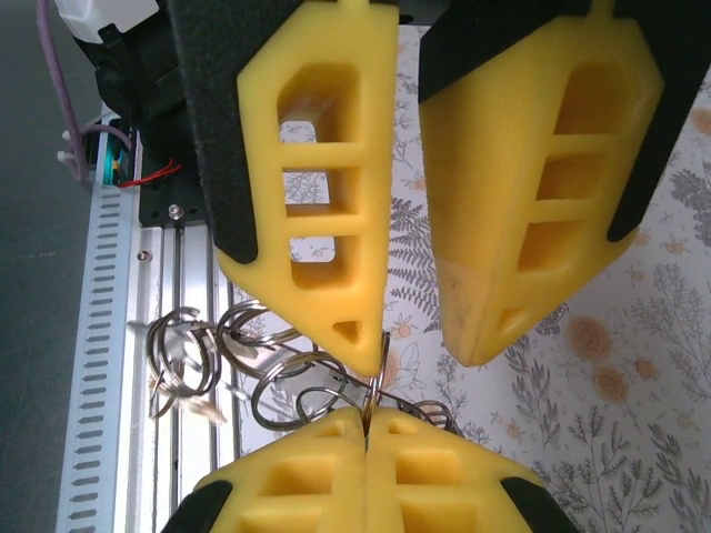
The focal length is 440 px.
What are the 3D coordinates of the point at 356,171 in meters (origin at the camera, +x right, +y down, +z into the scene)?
(0.000, -0.014, 0.062)

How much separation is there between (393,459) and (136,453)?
1.098ft

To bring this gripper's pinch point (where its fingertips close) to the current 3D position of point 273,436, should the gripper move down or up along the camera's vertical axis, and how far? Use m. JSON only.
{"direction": "down", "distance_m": 0.099}

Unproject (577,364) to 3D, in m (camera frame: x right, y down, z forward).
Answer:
(0.191, 0.086, 0.377)

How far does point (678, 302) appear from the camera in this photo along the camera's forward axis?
406 millimetres

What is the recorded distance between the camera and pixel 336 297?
0.07 metres

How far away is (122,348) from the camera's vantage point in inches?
14.28

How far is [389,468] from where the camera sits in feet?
0.22

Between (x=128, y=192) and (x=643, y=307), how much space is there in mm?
506

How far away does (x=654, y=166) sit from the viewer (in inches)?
2.68

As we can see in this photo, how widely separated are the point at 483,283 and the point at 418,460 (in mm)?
32

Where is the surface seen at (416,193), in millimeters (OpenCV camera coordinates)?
(58, -73, 440)

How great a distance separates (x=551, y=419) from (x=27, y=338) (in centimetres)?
44.5

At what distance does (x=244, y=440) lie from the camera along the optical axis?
0.34m

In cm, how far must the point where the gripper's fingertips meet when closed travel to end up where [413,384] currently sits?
28.1

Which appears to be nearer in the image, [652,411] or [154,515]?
[154,515]

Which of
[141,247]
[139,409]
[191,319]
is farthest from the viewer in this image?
[141,247]

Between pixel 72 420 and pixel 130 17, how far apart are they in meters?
0.30

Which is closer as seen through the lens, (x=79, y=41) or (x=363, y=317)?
(x=363, y=317)

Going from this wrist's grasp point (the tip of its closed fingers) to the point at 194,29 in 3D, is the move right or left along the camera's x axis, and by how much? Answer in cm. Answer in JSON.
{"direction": "left", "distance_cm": 1.9}

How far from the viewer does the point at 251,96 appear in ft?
0.17

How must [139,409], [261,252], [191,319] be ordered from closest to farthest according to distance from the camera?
[261,252] < [139,409] < [191,319]

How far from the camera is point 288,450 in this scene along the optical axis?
0.07 metres

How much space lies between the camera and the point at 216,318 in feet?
1.23

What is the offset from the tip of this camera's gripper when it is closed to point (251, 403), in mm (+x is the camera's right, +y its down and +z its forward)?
(-86, 73, 249)

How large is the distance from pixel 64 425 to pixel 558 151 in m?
0.40

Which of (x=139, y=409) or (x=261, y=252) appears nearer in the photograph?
(x=261, y=252)
